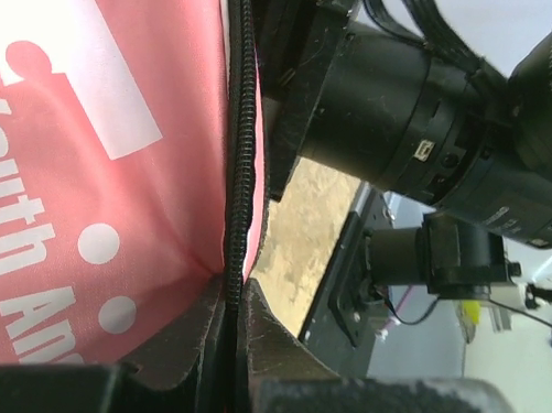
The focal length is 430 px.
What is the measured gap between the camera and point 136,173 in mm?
123

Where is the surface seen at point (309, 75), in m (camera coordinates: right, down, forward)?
(0.011, -0.042, 0.141)

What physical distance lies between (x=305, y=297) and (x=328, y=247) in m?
0.071

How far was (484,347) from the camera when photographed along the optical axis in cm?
240.0

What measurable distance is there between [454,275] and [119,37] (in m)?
0.364

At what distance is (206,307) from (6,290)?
0.053 metres

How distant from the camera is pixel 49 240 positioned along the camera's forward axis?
0.374 ft

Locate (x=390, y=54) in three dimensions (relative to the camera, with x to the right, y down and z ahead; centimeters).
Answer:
(4.0, -5.3, 15.2)

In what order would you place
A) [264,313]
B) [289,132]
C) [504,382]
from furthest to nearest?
1. [504,382]
2. [289,132]
3. [264,313]

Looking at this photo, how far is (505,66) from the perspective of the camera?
586mm

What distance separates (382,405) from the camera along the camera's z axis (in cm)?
3.2

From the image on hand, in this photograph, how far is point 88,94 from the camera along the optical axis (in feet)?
0.402

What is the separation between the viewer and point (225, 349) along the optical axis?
0.106 meters

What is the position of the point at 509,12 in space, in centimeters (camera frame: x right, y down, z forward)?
(29.1, -24.1, 54.6)

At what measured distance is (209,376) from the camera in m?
0.086

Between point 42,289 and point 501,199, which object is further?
point 501,199

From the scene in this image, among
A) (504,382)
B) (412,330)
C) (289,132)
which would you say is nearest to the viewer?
(289,132)

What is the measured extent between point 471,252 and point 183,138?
344 mm

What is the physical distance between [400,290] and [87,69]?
0.516 metres

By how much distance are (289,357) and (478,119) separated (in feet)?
0.368

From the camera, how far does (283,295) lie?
13.61 inches

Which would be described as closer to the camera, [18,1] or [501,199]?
[18,1]

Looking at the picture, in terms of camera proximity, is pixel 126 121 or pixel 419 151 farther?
pixel 419 151
